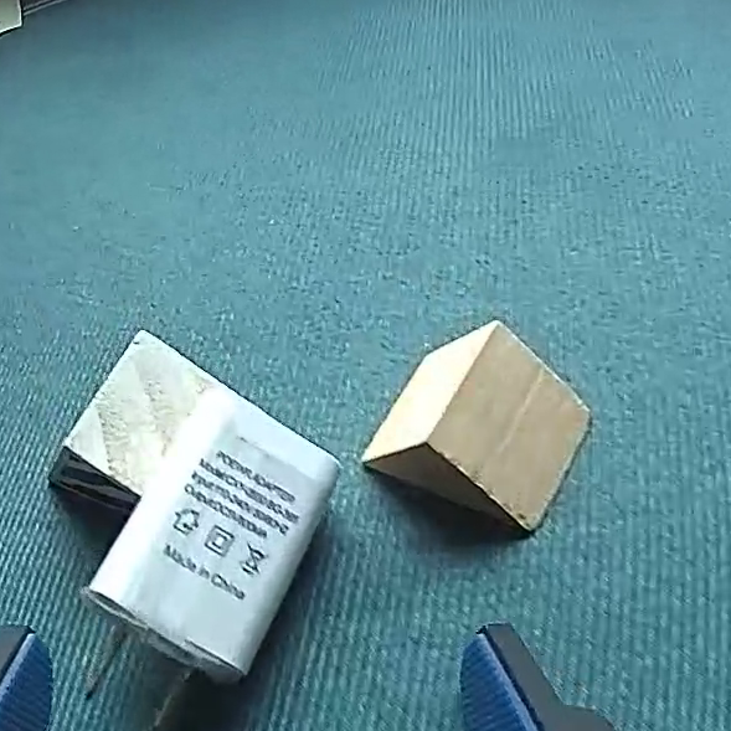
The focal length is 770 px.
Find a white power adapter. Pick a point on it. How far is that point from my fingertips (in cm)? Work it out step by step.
Where the fingertips would meet: at (269, 648), depth ~ 12.9 cm
White power adapter: at (205, 557), depth ~ 12.5 cm
Forward = object depth - fingertip depth = 12.5 - 12.9 = -0.4 cm
Right of the fingertips ~ -1.1 cm
Down from the fingertips ~ -1.7 cm
Straight-line distance = sqrt(forward**2 + right**2 + down**2) = sqrt((-0.4)**2 + (-1.1)**2 + (-1.7)**2) = 2.1 cm
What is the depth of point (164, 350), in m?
0.154
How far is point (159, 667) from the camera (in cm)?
14.2
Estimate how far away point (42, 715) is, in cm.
11.5
